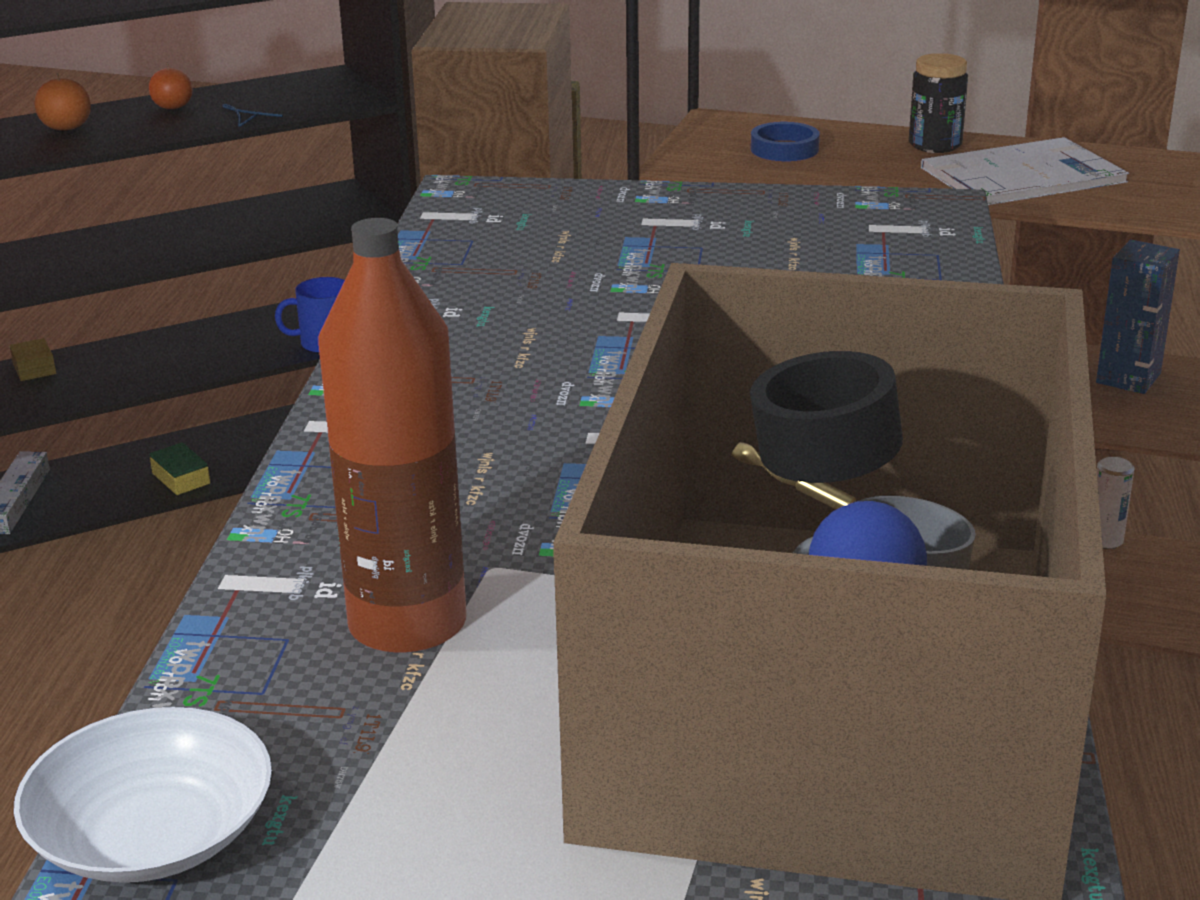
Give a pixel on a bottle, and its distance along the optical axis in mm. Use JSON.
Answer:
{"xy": [393, 451], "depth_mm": 1200}

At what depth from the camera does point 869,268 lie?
186.9cm

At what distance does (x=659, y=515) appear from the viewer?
51.15 inches

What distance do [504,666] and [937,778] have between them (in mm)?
359

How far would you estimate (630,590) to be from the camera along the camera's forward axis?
99.9cm

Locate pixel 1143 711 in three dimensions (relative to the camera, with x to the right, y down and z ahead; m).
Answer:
(0.715, 0.344, 2.339)

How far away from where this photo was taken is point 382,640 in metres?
1.278

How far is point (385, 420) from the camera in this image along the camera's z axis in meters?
1.188

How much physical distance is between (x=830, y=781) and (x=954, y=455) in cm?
39.2

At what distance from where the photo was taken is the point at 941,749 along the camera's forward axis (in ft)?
3.312

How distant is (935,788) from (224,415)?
2.265 m

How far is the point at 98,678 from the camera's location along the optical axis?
2440mm

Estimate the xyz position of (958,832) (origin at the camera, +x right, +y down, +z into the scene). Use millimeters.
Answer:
(209, 223, 1036)

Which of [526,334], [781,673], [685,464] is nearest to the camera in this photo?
[781,673]

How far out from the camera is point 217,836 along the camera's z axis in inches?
43.46

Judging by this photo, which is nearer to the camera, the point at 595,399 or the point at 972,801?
the point at 972,801

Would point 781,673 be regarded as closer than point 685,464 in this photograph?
Yes

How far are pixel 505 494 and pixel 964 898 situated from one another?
0.562 meters
